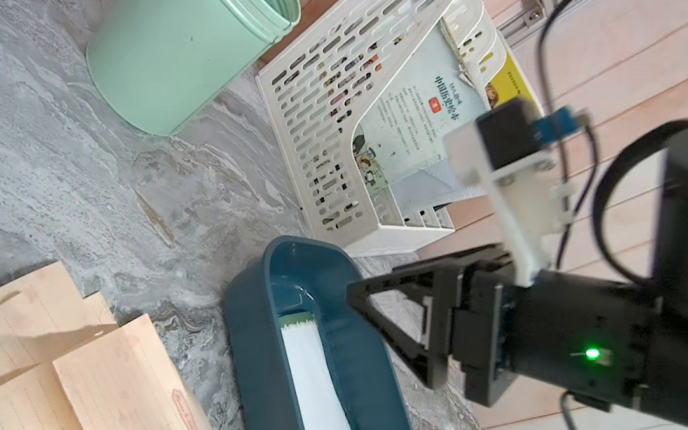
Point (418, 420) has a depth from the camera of 55.8 centimetres.
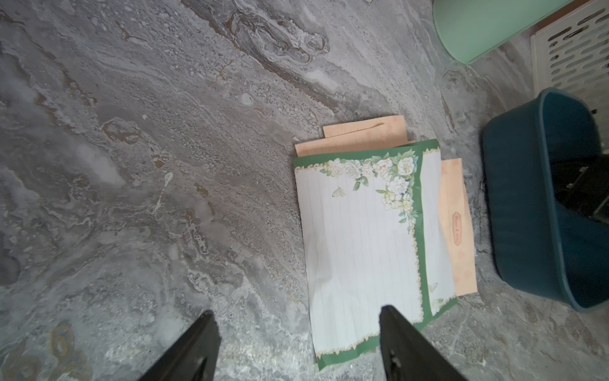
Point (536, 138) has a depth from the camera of 23.5 centimetres.
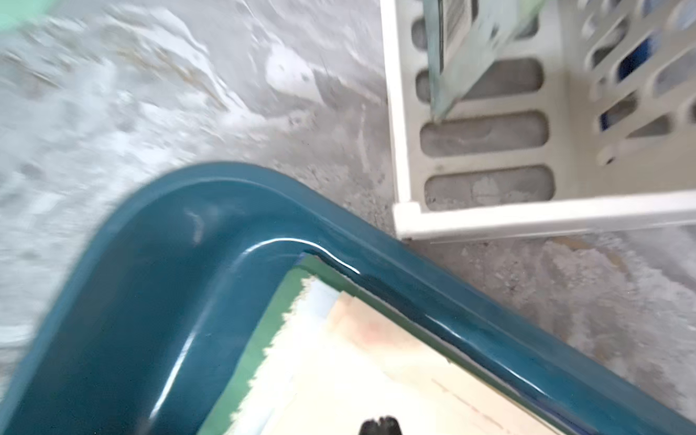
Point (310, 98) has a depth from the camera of 18.3 centimetres.
